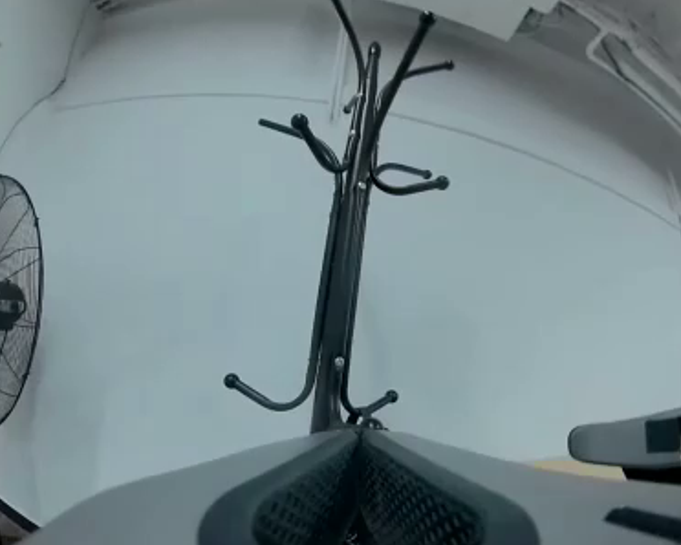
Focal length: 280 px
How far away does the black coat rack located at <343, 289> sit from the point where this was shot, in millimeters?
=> 374 mm
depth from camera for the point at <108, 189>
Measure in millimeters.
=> 1054 mm
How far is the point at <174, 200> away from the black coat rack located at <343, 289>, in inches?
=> 40.2 in
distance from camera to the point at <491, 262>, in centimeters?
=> 109.1 cm
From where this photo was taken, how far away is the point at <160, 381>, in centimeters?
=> 85.6 cm
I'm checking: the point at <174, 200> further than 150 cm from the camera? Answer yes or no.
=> no
